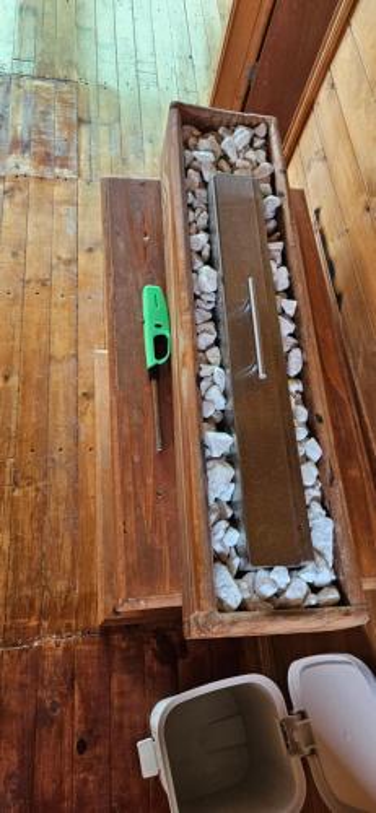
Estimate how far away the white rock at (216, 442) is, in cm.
80.5
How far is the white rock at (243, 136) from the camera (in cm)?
104.5
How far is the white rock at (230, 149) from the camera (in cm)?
104.1
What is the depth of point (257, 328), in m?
0.831
